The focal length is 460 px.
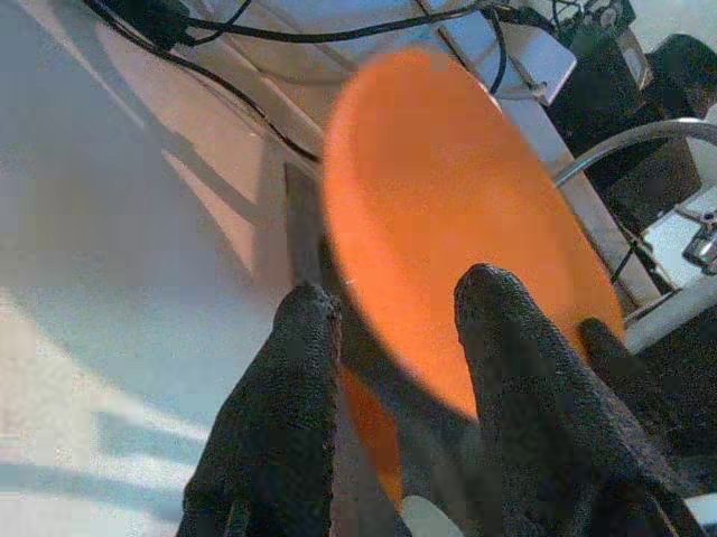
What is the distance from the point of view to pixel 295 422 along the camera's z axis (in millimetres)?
64

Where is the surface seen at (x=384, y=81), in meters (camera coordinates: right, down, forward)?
(0.009, -0.094, 0.219)

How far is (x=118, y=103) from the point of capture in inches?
10.61

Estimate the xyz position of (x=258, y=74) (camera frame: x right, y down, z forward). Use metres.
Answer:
(-0.105, -0.196, 0.441)

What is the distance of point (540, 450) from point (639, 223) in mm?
766

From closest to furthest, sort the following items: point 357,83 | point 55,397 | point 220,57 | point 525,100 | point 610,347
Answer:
1. point 55,397
2. point 357,83
3. point 610,347
4. point 220,57
5. point 525,100

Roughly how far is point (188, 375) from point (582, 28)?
70.2cm

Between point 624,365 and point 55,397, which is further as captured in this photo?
point 624,365

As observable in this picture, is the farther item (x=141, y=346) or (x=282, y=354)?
(x=141, y=346)

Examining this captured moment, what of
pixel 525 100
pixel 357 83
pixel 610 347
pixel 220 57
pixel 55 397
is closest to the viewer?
pixel 55 397

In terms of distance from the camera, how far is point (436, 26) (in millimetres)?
448

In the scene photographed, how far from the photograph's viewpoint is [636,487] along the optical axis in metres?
0.054

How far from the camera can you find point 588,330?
251 millimetres

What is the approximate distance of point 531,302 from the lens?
83 millimetres

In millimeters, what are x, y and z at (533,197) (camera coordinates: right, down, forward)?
(105, -48, 282)

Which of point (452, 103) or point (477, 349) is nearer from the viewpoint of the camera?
point (477, 349)

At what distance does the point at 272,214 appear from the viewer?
34.5 centimetres

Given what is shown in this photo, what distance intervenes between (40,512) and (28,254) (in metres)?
0.085

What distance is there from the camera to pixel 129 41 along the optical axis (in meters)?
0.336

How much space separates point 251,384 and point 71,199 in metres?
0.165

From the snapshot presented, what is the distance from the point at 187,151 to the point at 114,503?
0.757 feet

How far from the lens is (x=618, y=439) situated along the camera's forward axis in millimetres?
58
